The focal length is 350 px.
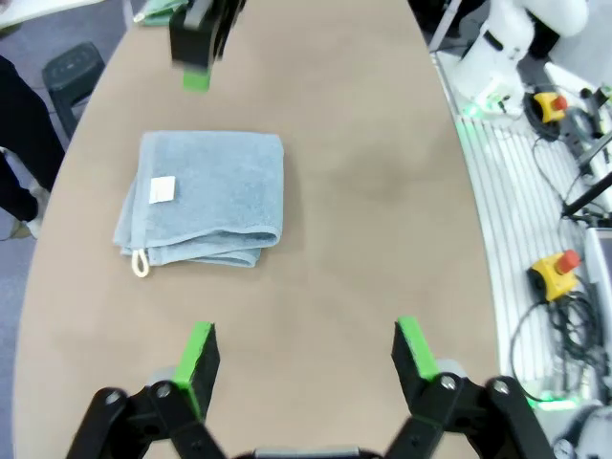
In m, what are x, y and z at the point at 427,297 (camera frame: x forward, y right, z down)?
(0.397, 0.149, 0.074)

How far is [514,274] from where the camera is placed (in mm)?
587

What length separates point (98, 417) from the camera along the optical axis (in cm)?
7.3

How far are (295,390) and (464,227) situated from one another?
0.306m

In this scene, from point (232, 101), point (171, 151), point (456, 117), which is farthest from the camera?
point (456, 117)

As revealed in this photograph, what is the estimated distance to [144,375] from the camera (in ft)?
1.059

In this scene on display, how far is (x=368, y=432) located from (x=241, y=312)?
0.192 meters

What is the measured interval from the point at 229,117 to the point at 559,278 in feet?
2.086

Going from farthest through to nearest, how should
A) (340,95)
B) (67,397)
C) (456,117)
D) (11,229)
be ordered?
(11,229) → (456,117) → (340,95) → (67,397)

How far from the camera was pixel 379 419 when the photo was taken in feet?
1.100

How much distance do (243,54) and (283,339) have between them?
45.6 centimetres

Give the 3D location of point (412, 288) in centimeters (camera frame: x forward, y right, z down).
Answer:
(39.9, 12.9, 6.2)

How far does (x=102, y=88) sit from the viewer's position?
0.467 meters

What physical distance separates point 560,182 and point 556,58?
9.022ft

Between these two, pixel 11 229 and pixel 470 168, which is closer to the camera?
pixel 470 168

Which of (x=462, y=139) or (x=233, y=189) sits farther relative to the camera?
(x=462, y=139)

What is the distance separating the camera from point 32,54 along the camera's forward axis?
166.2cm

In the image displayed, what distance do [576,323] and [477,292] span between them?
40.2cm

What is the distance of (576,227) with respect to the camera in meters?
0.661

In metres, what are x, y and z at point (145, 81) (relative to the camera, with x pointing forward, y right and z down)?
(0.479, -0.255, -0.248)

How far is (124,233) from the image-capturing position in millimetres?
378

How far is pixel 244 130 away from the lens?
0.458 meters

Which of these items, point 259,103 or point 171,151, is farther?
point 259,103
